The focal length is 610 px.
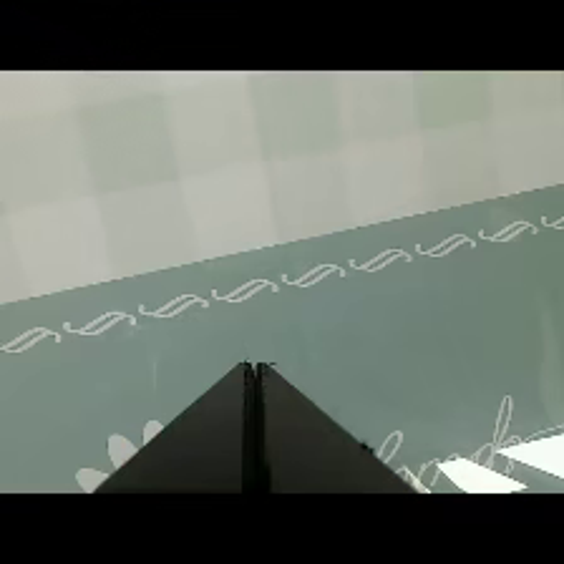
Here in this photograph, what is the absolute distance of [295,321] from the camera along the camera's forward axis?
0.301m

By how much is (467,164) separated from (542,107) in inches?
1.94

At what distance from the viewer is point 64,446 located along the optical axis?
290mm

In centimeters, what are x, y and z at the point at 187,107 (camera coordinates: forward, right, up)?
(27.6, -3.4, 8.4)

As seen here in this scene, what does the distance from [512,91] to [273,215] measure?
13.6 cm

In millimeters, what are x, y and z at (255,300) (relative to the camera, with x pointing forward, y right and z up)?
(296, -4, -4)

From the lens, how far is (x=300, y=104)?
28.5cm

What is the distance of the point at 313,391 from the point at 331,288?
0.054 m

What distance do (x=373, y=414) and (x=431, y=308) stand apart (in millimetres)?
63

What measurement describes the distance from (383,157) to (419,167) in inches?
0.76

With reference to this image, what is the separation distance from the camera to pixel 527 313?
324 millimetres

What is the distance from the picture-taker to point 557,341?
33.0cm

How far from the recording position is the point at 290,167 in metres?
0.289

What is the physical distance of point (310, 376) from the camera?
30.7 cm

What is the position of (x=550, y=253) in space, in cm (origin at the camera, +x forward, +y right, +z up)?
(32.1, 15.3, 2.1)

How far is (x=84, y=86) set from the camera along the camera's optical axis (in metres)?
0.266

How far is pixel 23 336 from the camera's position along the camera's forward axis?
0.916 feet

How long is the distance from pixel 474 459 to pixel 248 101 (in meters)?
0.224
